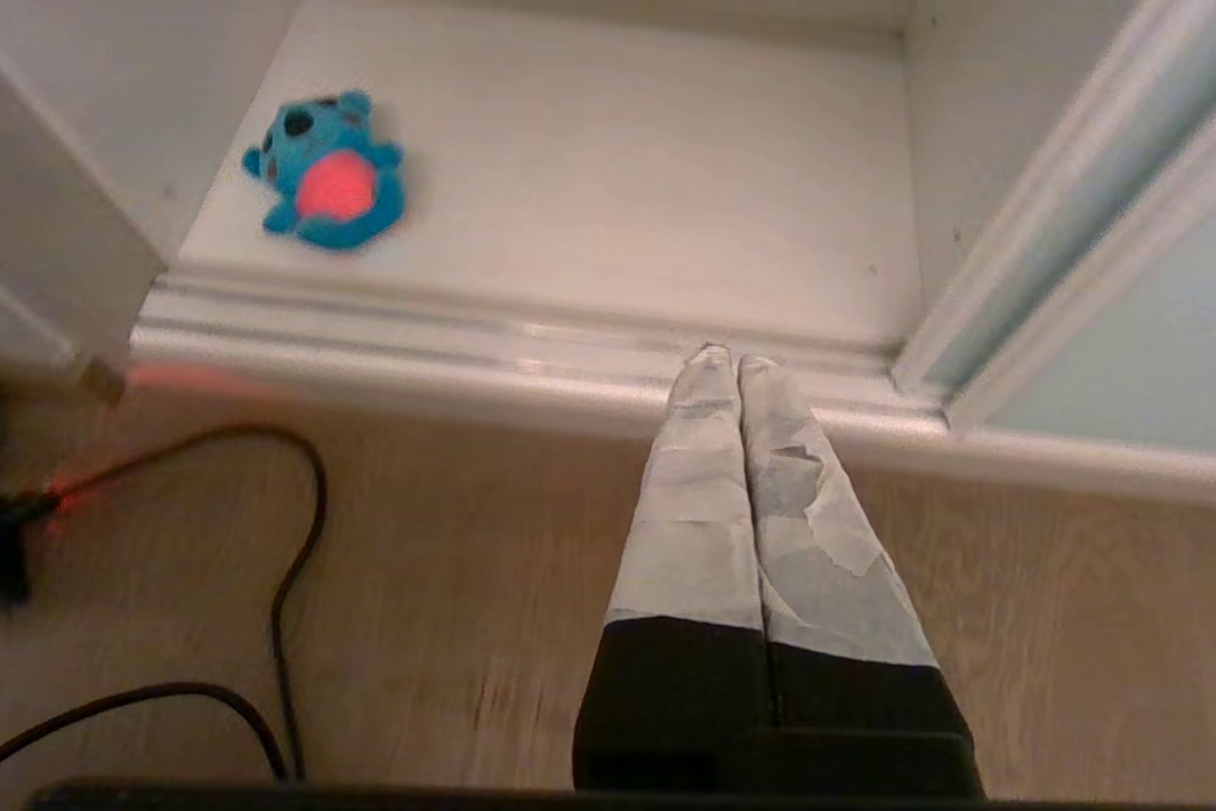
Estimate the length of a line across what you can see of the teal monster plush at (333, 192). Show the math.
Physical span ~ 15.2 cm
Opposite edges: (302, 101), (353, 248)
Span in the image = sqrt((353 - 302)**2 + (248 - 101)**2) = 156 px
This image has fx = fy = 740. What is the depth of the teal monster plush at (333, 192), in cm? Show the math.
Depth = focal length * physical span / span in the image = 740 * 15.2 / 156 = 72.1 cm
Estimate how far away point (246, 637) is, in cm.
65.7
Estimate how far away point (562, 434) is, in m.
0.763
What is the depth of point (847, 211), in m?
0.809
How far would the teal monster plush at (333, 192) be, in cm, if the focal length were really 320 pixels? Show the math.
Depth = focal length * physical span / span in the image = 320 * 15.2 / 156 = 31.2 cm
